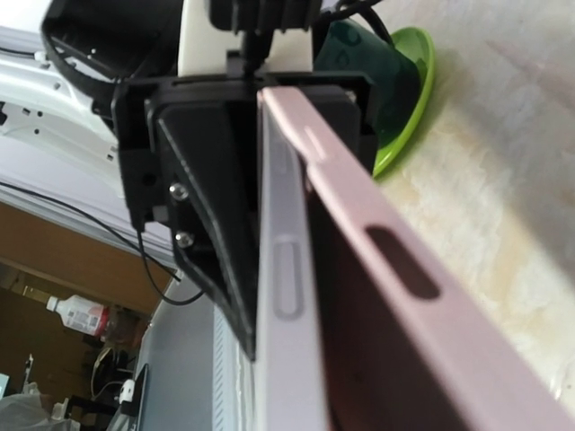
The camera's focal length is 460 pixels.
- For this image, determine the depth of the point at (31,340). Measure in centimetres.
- 426.3 cm.
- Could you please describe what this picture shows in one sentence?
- A black gripper is near the edge of a pink case or frame beside a slim grey object, with a dark cup on a saucer on a pale marbled surface and a cluttered room in the background.
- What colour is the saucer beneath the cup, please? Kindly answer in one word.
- Green
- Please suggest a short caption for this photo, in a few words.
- Black gripper beside slim pink case
